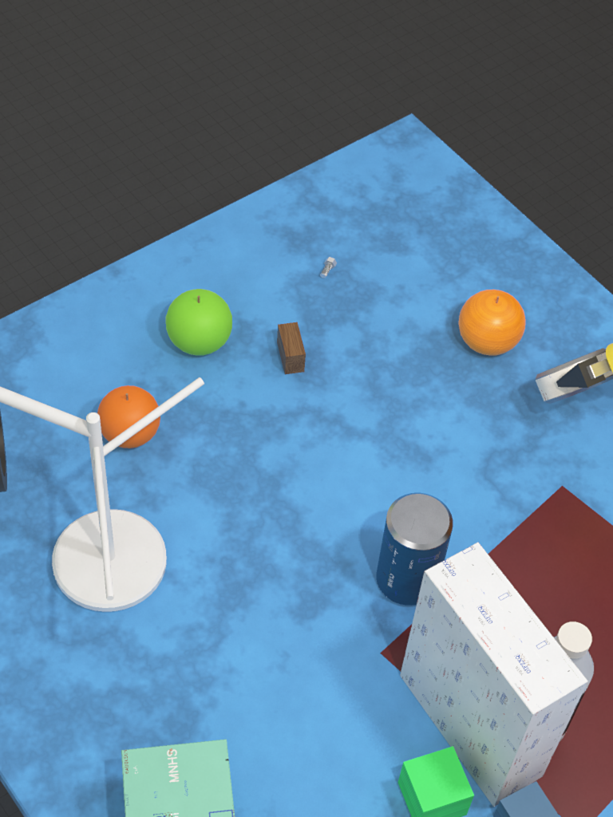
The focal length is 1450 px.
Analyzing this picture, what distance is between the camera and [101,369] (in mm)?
1665

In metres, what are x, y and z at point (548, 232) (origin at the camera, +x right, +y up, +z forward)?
(0.469, 0.341, 2.801)

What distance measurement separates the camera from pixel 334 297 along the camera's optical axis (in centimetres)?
174.6

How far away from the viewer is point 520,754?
1.29m

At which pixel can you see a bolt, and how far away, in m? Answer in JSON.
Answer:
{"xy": [328, 266], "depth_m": 1.762}

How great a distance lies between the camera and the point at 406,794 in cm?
136.8

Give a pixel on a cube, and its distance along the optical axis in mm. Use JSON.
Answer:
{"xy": [436, 785], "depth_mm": 1338}

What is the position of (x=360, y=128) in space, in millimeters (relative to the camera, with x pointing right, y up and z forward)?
(110, 569, 2945)

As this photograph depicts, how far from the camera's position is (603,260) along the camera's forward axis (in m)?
2.77

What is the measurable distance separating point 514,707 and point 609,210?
70.17 inches

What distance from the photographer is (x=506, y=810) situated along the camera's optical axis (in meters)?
1.34

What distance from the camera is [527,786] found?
4.437ft

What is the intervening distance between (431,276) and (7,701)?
28.59 inches

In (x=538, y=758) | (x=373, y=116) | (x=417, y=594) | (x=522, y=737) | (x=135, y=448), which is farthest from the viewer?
(x=373, y=116)

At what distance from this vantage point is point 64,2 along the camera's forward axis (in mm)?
3129

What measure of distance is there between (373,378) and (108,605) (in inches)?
16.50

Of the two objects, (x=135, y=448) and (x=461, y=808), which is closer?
(x=461, y=808)

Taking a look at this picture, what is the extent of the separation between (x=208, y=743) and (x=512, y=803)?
28.7cm

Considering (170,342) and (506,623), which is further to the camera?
(170,342)
